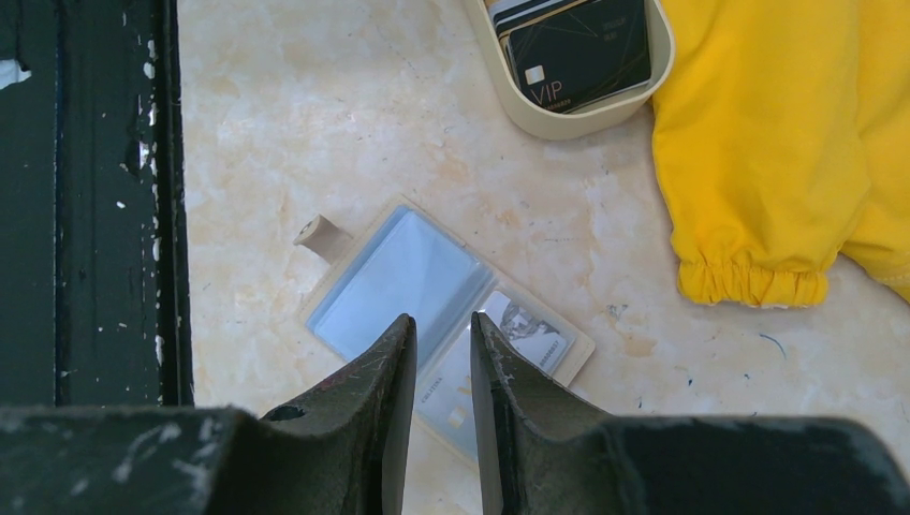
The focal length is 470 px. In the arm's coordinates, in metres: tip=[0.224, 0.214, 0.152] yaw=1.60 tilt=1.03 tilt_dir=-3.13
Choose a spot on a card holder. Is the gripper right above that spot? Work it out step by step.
Card holder: at (398, 274)
Spot straight below the gripper: (443, 331)
Offset right in the picture: about -0.027 m
Offset up in the picture: about 0.035 m
Picture right, in the arm's axes = (cos(yaw), sin(yaw)) = (cos(1.60), sin(1.60)) = (-0.029, 1.000)
Picture up, in the arm's axes = (-sin(yaw), cos(yaw)) = (-1.000, -0.029)
Move = offset right * picture right + offset up * picture up = -0.027 * (-0.029, 1.000) + 0.035 * (-1.000, -0.029) = (-0.034, -0.028) m
New position = tip + move = (0.224, 0.214) + (-0.034, -0.028) = (0.190, 0.186) m
Length of the move = sqrt((-0.034)^2 + (-0.028)^2) = 0.044 m
Lined up (within 0.02 m)? 0.044 >= 0.02, so no
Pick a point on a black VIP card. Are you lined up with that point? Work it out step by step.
Black VIP card: at (581, 55)
Spot straight below the gripper: (443, 331)
Offset right in the picture: about 0.083 m
Offset up in the picture: about 0.164 m
Picture right, in the arm's axes = (cos(yaw), sin(yaw)) = (cos(1.60), sin(1.60)) = (-0.029, 1.000)
Picture up, in the arm's axes = (-sin(yaw), cos(yaw)) = (-1.000, -0.029)
Move = offset right * picture right + offset up * picture up = 0.083 * (-0.029, 1.000) + 0.164 * (-1.000, -0.029) = (-0.166, 0.078) m
New position = tip + move = (0.224, 0.214) + (-0.166, 0.078) = (0.058, 0.292) m
Length of the move = sqrt((-0.166)^2 + 0.078^2) = 0.183 m
Lined up (within 0.02 m)? 0.183 >= 0.02, so no
